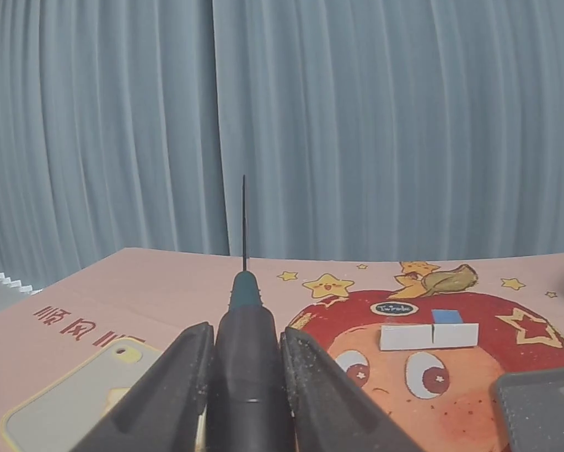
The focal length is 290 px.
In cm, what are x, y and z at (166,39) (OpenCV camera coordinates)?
(-47.2, -77.0, 97.3)

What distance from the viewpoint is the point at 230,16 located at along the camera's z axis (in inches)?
34.94

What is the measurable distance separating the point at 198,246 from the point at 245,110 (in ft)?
2.04

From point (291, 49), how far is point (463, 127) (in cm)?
67.3

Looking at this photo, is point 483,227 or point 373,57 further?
point 483,227

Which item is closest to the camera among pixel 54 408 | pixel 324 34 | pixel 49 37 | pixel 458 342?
pixel 54 408

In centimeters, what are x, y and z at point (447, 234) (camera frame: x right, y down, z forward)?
(60.0, 4.5, 97.7)

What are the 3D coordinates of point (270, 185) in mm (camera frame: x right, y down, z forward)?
(-41, -154, 1076)

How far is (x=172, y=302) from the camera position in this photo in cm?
44.5

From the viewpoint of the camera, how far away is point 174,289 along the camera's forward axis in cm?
48.9

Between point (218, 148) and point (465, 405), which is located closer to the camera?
point (465, 405)

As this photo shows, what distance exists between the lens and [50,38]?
1.11 meters

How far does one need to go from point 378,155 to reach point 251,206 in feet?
1.70

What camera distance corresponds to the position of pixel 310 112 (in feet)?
3.28

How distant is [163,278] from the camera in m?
0.53

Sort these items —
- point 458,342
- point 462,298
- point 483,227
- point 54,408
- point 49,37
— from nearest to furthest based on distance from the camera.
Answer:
point 54,408 → point 458,342 → point 462,298 → point 483,227 → point 49,37

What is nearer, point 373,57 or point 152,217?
point 373,57

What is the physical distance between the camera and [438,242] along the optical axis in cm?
100.1

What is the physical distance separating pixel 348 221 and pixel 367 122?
14.20 inches

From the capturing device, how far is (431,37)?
78.8 cm

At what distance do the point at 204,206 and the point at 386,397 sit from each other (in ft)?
3.26

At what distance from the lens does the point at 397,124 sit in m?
0.91

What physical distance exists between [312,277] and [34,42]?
6.844 ft
